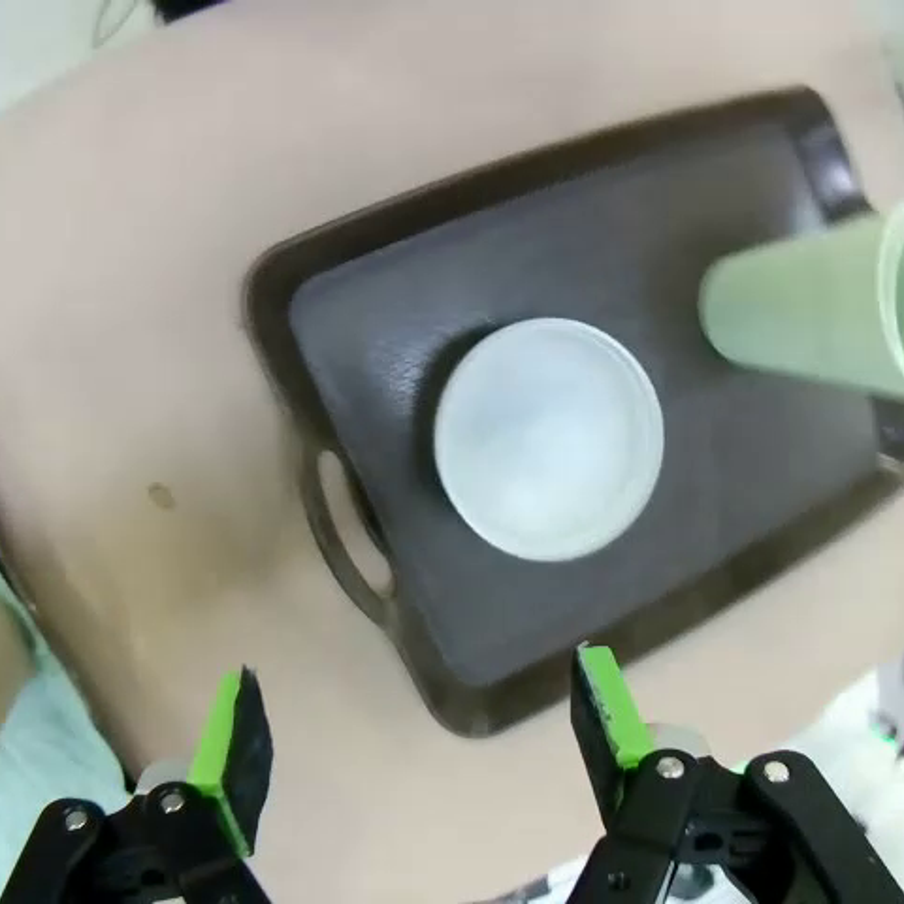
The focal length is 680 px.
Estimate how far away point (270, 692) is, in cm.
36.7
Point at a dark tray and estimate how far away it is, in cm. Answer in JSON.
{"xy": [603, 226], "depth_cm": 36.7}
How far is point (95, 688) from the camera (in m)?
0.34
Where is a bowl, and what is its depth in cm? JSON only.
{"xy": [548, 428], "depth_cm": 36.8}
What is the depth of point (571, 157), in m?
0.34
